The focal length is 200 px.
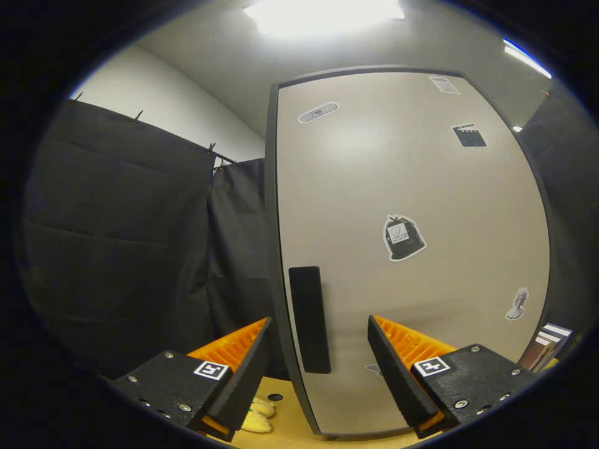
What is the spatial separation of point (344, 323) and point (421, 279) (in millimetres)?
96

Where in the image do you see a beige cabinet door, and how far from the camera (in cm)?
(418,188), 18.7 cm

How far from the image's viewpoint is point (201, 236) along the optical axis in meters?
1.200

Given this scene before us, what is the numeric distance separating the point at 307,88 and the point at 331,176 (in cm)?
21.5

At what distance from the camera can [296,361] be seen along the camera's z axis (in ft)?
0.643

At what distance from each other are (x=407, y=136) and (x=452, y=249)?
0.159 m

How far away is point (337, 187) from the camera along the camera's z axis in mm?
220

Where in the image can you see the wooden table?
(292, 430)

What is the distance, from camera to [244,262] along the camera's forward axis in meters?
1.153

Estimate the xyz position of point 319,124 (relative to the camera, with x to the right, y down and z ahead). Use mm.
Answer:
(24, -158, 249)

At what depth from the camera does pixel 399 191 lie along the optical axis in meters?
0.194

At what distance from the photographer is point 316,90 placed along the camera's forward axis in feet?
0.889

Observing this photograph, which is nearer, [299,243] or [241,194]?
[299,243]

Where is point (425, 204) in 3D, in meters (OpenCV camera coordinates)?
(0.129, -0.026, 0.181)

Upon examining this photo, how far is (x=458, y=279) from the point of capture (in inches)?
6.01

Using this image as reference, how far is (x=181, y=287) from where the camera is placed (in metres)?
0.957

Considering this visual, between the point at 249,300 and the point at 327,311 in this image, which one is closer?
the point at 327,311

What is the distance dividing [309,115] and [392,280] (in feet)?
0.897
